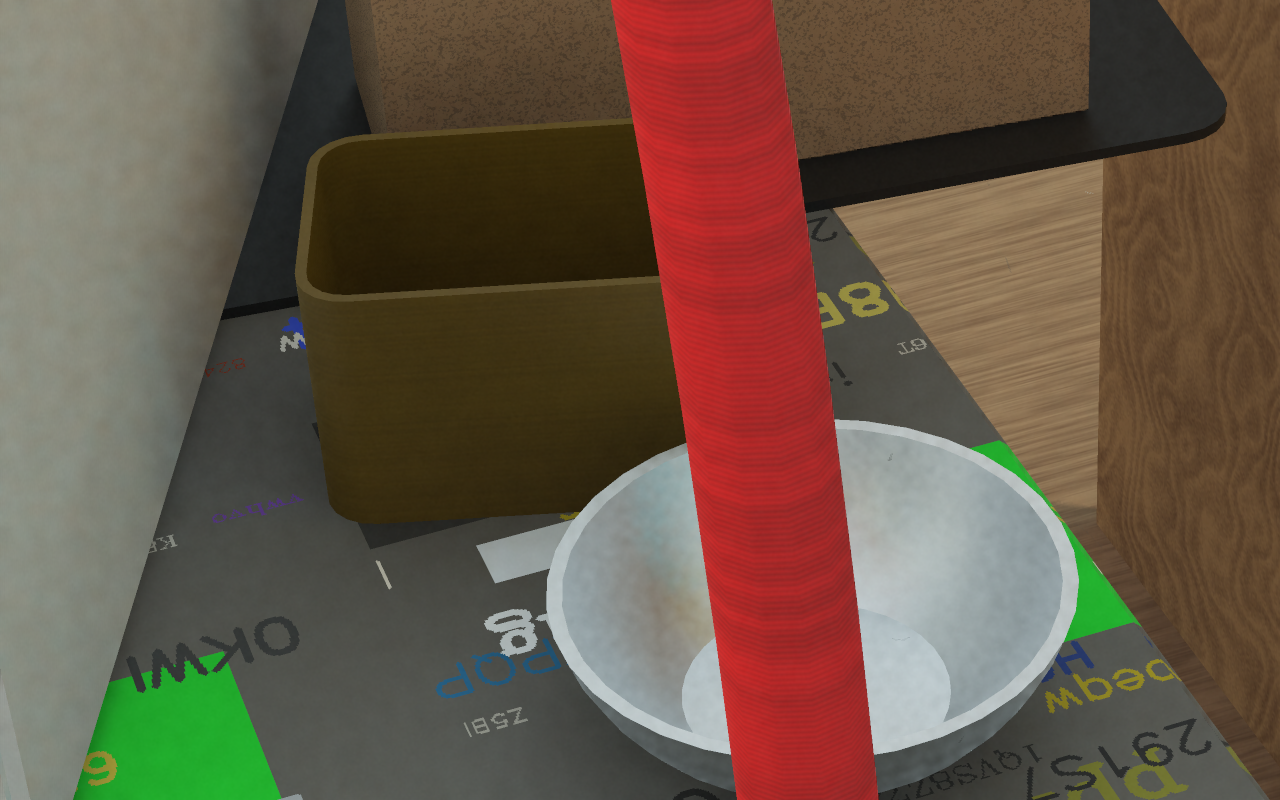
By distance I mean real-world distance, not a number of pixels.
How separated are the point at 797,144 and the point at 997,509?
0.169 m

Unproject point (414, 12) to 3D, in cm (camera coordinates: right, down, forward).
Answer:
(-5.1, -8.7, 78.0)

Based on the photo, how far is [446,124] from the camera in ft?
2.621

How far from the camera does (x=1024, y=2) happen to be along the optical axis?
0.813m

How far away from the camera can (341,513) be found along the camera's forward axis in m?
0.733

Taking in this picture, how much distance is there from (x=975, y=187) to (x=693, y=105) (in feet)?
5.269

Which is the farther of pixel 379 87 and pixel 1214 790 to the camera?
pixel 379 87

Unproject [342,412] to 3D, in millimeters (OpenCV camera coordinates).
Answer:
(-61, 3, 714)

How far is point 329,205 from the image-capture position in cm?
74.7

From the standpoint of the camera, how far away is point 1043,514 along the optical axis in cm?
66.8

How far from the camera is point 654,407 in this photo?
0.713 meters

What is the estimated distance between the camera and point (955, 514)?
0.687 meters

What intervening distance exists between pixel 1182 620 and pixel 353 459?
0.919 m

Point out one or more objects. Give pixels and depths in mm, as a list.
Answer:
- bowl [923,593]: 688 mm

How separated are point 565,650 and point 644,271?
143 mm

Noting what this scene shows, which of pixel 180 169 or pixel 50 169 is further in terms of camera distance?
pixel 180 169

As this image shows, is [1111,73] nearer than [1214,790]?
No

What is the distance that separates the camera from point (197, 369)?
767 mm
